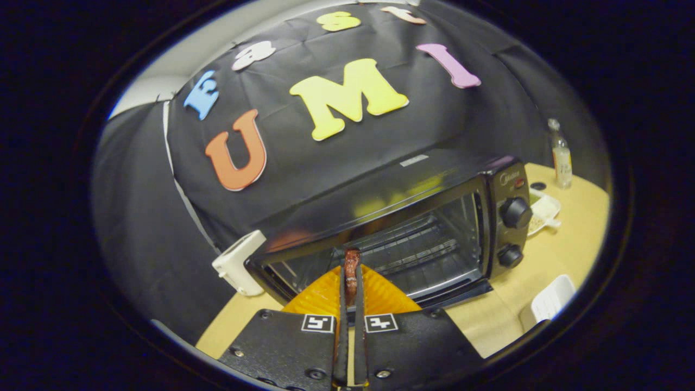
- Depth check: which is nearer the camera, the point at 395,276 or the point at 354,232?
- The point at 354,232 is closer to the camera.
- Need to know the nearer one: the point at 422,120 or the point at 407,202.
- The point at 407,202 is nearer.
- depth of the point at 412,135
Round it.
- That's 51 cm.
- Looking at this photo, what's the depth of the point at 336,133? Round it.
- Maybe 54 cm.
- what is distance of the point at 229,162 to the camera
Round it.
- That's 58 cm.
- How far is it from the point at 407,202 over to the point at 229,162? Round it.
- I'd say 73 cm.
